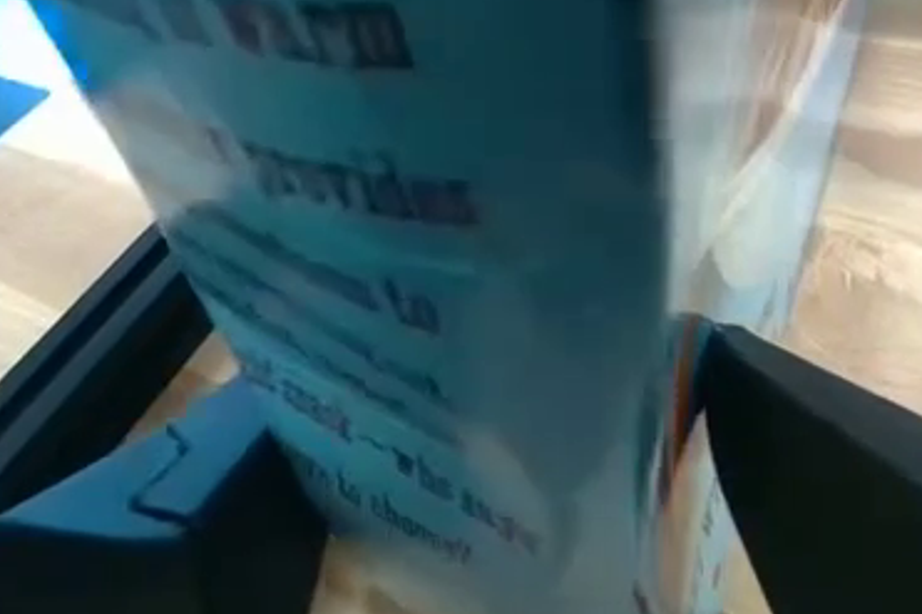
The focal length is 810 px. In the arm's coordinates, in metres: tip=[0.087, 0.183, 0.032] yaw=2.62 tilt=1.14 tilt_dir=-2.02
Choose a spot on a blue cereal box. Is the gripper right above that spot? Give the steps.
Blue cereal box: pixel (398, 135)
Going straight down, the gripper lands at: (556, 527)
Error right in the image ~ -0.003 m
Error up in the image ~ -0.027 m (measured in the arm's xy plane; from this camera angle, the point appears above the landing spot)
Image right, in the arm's axes = (cos(yaw), sin(yaw)) = (cos(2.62), sin(2.62)) = (-0.867, 0.498)
Image up, in the arm's axes = (-sin(yaw), cos(yaw)) = (-0.498, -0.867)
Move = error right * image right + error up * image up = -0.003 * (-0.867, 0.498) + (-0.027) * (-0.498, -0.867) = (0.016, 0.022) m
Goal = tip + move = (0.087, 0.183) + (0.016, 0.022) = (0.103, 0.205) m
Distance to move = sqrt(0.016**2 + 0.022**2) = 0.027 m
Lined up (within 0.02 m)? 0.027 >= 0.02, so no
